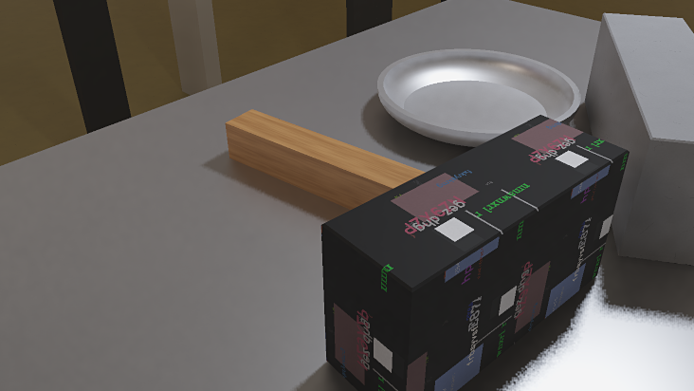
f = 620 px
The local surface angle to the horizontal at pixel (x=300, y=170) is 90°.
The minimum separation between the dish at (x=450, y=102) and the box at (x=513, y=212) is 66 mm.
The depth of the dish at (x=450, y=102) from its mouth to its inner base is 17 mm.
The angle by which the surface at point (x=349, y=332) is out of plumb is 0°.
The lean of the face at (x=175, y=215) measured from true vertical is 90°.
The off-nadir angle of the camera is 56°.
